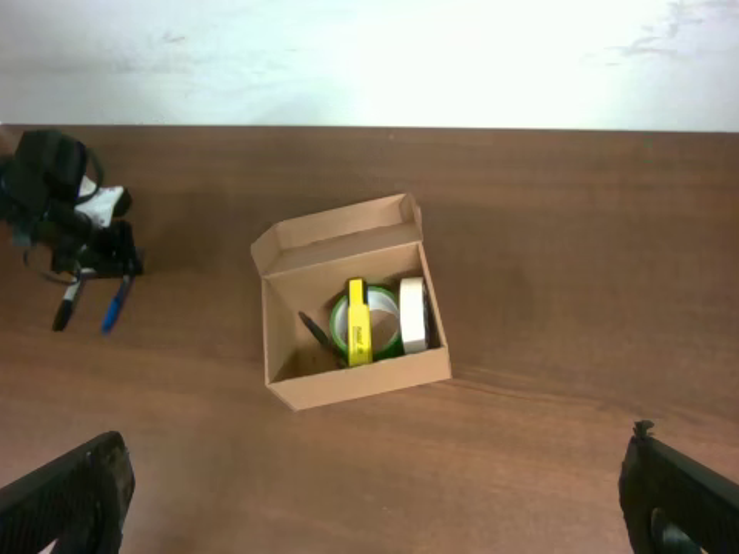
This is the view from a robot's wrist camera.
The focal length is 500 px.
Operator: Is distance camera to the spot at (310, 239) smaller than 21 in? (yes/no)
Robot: no
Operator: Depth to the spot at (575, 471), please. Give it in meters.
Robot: About 0.515 m.
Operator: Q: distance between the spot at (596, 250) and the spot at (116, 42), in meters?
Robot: About 0.776 m apart.
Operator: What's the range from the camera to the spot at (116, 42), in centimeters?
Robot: I'd estimate 77.8 cm.
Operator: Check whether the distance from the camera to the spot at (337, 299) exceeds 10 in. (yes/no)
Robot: yes
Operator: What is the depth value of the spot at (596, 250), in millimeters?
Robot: Close to 639 mm.
